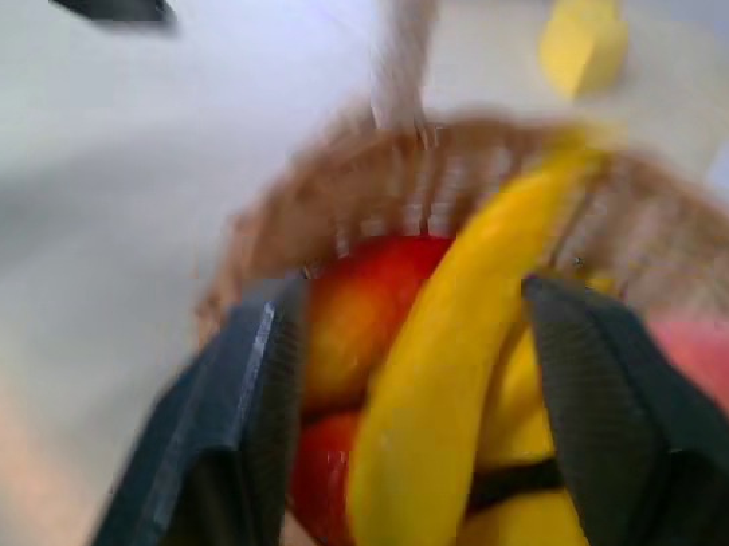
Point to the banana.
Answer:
(457, 393)

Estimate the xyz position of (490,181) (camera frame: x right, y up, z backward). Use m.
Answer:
(0.056, 0.041, -0.235)

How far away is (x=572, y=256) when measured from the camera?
25.0 centimetres

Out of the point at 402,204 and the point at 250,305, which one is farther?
the point at 402,204

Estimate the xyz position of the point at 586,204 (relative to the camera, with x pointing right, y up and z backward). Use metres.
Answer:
(0.100, 0.031, -0.237)

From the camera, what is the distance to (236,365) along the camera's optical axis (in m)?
0.068

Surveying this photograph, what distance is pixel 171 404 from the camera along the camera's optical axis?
0.213 feet

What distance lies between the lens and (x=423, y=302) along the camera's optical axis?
0.555 feet

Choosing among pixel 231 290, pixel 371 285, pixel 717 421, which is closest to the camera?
pixel 717 421

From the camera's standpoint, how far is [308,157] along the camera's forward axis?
7.17 inches

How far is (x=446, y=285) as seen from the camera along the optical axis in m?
0.168

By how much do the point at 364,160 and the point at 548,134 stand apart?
0.265 ft

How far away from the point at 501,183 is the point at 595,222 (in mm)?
47

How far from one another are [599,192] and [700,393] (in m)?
0.186

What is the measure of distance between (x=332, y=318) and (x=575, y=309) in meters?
0.118

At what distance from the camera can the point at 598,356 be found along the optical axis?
72 millimetres

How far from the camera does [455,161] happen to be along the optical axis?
0.226 m

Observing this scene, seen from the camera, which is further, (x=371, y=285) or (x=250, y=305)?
(x=371, y=285)
